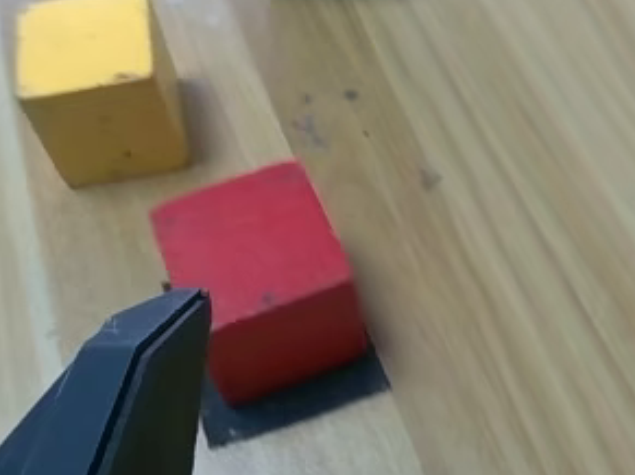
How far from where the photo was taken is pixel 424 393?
0.699 feet

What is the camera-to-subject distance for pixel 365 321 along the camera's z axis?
227 mm

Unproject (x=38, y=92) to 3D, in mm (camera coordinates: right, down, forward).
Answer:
(-72, -37, 229)

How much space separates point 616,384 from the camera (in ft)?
0.683

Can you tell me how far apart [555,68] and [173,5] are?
133 mm

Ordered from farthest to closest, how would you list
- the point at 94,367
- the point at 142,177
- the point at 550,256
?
the point at 142,177 > the point at 550,256 > the point at 94,367

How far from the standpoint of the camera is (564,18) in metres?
0.282

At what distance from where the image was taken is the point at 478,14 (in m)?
0.287

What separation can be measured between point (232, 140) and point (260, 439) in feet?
0.323

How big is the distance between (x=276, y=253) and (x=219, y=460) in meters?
0.055

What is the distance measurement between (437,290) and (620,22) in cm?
11.8

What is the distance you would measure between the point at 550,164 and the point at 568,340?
0.058m

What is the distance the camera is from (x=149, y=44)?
0.237m

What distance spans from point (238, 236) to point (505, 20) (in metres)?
0.138

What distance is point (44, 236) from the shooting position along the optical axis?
0.255m

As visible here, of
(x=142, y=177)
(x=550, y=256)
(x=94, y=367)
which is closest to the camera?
(x=94, y=367)

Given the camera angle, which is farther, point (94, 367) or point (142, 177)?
point (142, 177)

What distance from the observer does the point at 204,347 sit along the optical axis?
0.384ft

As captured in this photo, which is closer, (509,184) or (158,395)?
(158,395)

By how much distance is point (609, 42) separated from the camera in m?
0.274

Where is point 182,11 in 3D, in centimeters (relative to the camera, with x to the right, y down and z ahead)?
(-4.6, -7.8, 30.4)

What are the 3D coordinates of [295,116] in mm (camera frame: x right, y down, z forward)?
(-6, -37, 270)
